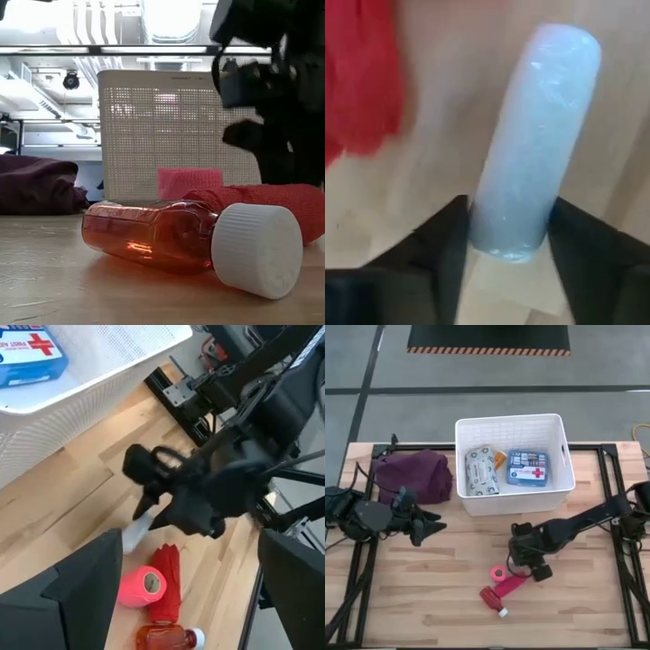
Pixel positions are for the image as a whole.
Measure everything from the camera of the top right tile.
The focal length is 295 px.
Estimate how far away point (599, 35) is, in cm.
10.9
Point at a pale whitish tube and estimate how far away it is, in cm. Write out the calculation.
Position in the image: (534, 135)
Edge pixels: (495, 256), (572, 26)
Span in pixels = √((572 − 495)² + (256 − 26)²) = 243 px
True span ≈ 7.4 cm
Distance = focal length × true span / span in pixels = 295 × 7.4 / 243 = 9.0 cm
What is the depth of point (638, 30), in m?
0.110
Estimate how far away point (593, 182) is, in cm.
11.7
